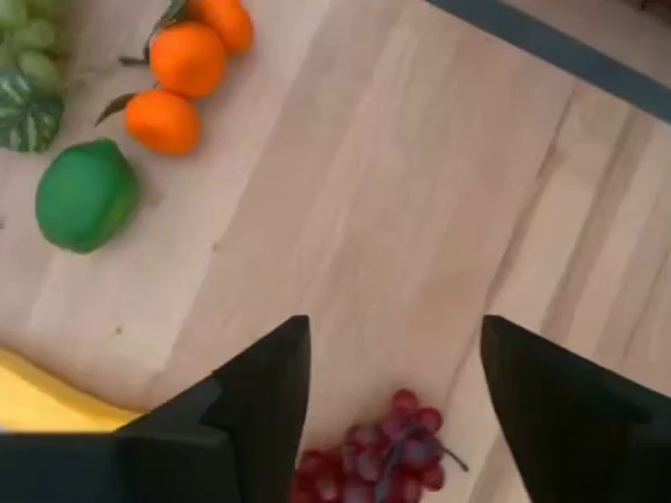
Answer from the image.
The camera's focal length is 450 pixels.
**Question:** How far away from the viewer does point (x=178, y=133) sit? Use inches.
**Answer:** 11 in.

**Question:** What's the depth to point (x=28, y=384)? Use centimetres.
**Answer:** 27 cm.

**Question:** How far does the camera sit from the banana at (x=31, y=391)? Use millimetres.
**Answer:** 273 mm.

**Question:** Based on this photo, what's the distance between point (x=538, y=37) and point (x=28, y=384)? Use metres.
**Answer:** 0.41 m.

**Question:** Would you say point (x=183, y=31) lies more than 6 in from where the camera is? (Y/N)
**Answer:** Y.

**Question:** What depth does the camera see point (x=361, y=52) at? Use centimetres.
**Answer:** 32 cm.

